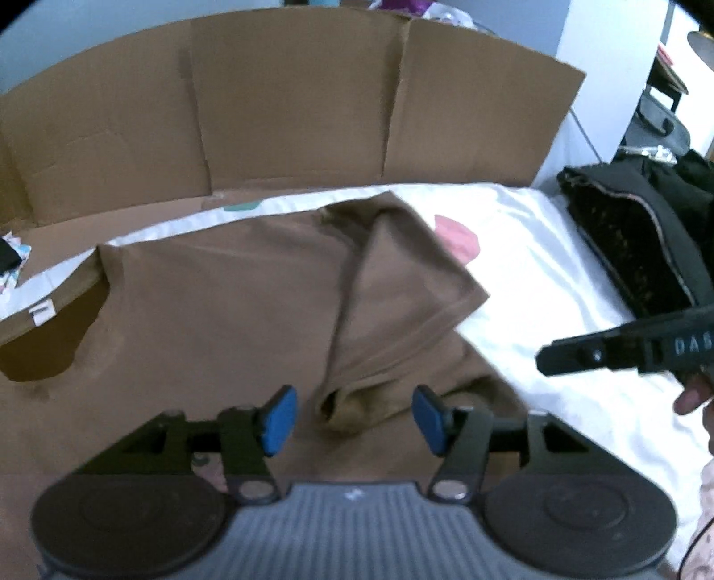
Less than 4.8 inches from the camera: is that where the white sheet at [535, 267] is? -> No
Tell me how far into the scene point [330, 79] sits, measured from the camera. Round it. -> 11 inches
Who is nearer to the camera, point [499, 439] or the cardboard backdrop at [290, 102]? -> Point [499, 439]
Given point [385, 309] and point [142, 385], return the one farther from the camera. -> Point [385, 309]
Depth estimate for point [422, 87], please. Round it. -> 12 inches
Is point [182, 185] set back farther from the camera than point [625, 420]? -> Yes
